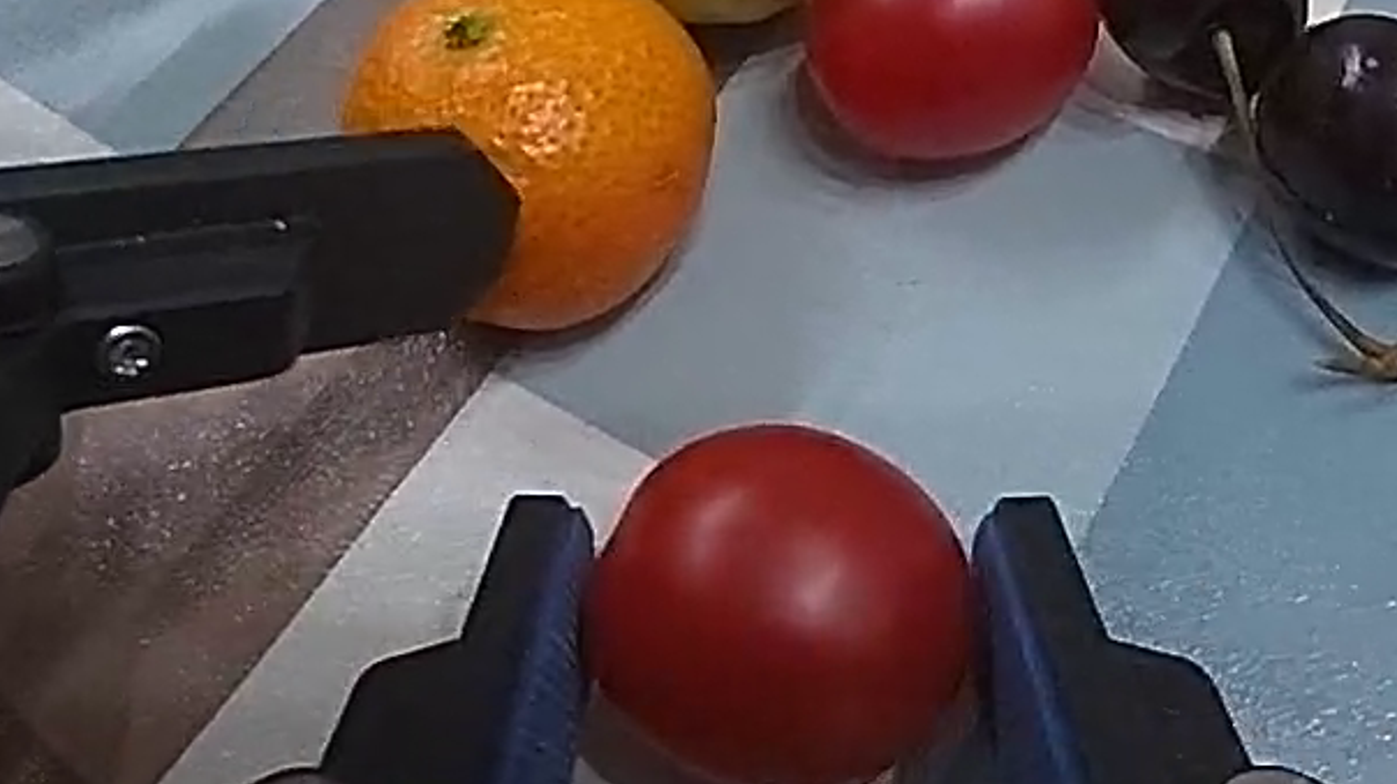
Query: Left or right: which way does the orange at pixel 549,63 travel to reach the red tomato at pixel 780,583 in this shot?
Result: right
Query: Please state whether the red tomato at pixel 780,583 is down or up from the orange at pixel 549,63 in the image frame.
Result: down
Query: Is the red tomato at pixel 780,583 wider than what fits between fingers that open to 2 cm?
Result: yes
